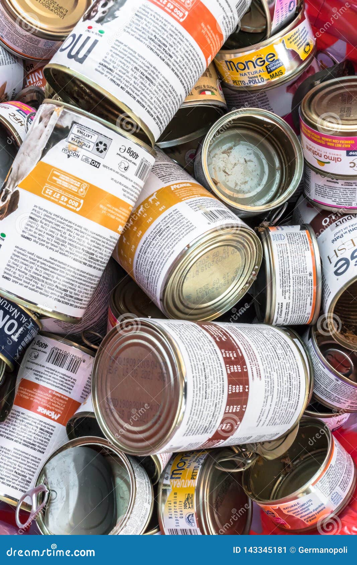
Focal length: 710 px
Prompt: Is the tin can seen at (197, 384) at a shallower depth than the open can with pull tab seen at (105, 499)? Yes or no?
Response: yes

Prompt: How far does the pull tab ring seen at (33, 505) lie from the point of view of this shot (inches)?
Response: 16.5

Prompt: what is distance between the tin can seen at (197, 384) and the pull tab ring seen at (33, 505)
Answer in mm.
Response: 131

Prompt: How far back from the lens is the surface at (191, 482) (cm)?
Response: 44.1

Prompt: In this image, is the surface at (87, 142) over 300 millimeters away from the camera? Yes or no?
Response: yes

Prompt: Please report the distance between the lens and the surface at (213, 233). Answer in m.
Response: 0.418

